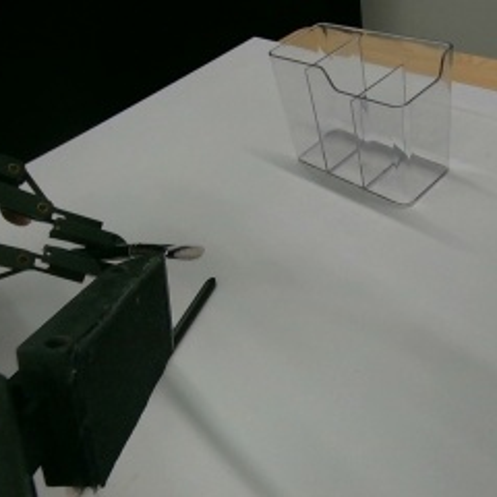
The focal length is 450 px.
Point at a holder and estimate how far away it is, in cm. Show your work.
Location: (346, 69)
Opposite edges: (283, 101), (449, 127)
Size in pixels = √((449 − 283)² + (127 − 101)²) = 168 px
True size ≈ 13.2 cm
Depth = focal length × true size ÷ size in pixels = 450 × 13.2 ÷ 168 = 35.4 cm
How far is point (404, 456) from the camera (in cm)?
21.9
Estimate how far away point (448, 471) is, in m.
0.211
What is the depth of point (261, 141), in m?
0.448
